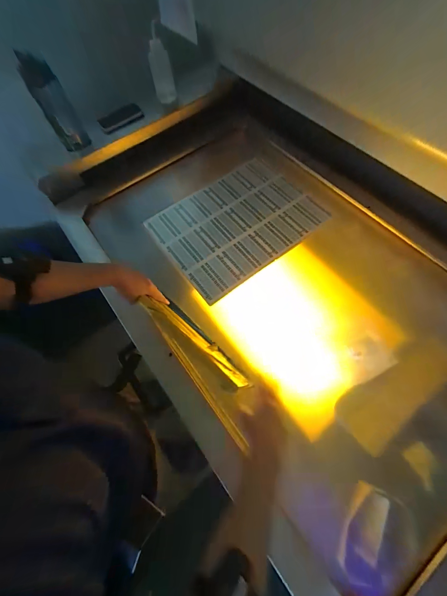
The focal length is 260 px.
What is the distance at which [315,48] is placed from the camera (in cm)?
70.4

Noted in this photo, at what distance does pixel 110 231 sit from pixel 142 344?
1.752ft

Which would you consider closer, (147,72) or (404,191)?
(404,191)

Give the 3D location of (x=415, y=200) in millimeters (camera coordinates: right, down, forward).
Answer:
(578, -292, 781)

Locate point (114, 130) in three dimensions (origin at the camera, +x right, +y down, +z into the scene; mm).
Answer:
(-394, -605, 939)

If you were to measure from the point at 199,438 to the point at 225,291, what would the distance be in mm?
399

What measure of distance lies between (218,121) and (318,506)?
4.417 feet

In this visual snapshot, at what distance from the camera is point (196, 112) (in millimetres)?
1055

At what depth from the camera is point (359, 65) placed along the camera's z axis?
2.391 ft

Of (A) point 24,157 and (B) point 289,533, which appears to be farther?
(A) point 24,157

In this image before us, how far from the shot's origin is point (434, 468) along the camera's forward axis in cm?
70.4

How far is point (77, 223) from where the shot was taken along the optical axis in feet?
3.200

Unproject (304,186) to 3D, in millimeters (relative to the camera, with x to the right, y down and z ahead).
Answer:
(298, -412, 957)

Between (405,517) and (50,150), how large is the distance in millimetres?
1493

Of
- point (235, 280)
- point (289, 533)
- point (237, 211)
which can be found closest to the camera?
point (289, 533)

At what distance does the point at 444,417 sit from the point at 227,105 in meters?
1.319

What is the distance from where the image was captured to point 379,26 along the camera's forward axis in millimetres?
609

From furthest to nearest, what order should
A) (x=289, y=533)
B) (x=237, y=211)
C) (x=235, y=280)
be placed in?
(x=237, y=211)
(x=235, y=280)
(x=289, y=533)

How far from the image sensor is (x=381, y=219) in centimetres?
85.6

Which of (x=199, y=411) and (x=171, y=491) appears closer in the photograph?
(x=171, y=491)

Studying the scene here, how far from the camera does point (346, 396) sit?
2.512ft

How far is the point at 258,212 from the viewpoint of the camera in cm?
88.9

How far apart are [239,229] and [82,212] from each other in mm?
598
